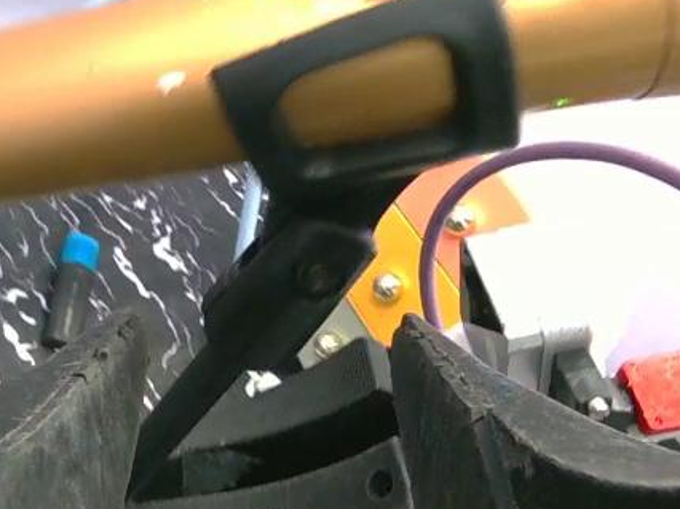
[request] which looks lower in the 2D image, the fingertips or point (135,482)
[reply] point (135,482)
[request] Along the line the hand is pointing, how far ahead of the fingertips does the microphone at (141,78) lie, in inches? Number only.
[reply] 0.4
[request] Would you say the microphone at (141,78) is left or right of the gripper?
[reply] left
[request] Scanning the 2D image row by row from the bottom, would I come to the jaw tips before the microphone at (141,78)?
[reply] yes
